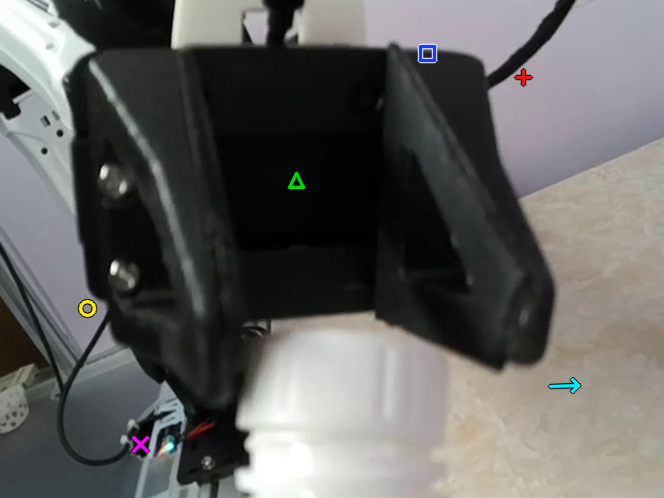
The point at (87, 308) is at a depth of 82 cm.
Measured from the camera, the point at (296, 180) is 15 cm away.
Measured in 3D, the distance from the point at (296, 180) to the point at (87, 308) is 74 cm.
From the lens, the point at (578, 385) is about 46 cm away.
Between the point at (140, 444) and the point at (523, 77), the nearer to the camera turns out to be the point at (140, 444).
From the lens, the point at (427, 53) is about 14 cm away.
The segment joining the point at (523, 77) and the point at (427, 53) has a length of 64 cm.
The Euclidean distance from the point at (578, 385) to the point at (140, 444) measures 43 cm.
